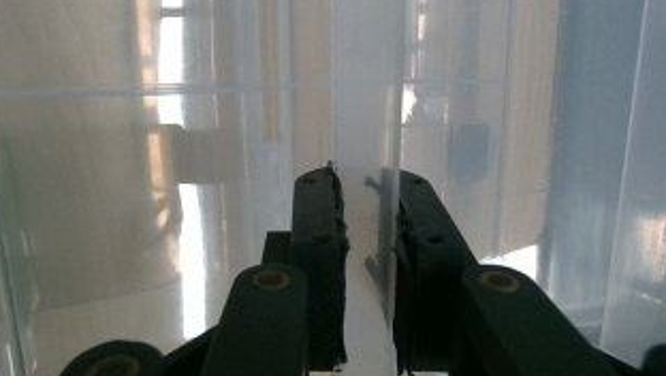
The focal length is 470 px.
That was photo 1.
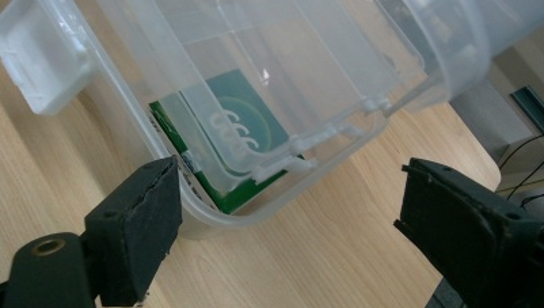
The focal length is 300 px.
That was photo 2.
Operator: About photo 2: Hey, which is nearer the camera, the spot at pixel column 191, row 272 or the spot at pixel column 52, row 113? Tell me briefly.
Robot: The nearer one is the spot at pixel column 52, row 113.
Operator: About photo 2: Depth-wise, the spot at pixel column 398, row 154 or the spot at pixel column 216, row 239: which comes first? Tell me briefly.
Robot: The spot at pixel column 216, row 239 is nearer.
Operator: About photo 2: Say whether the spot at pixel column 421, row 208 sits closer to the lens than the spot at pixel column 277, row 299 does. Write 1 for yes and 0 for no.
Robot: 1
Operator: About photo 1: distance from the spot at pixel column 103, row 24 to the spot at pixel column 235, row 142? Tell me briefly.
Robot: Estimated: 9.2 centimetres.
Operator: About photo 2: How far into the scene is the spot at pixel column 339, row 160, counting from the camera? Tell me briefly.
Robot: 23.4 centimetres.
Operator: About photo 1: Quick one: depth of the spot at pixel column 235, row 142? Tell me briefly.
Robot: Close to 27.1 centimetres.
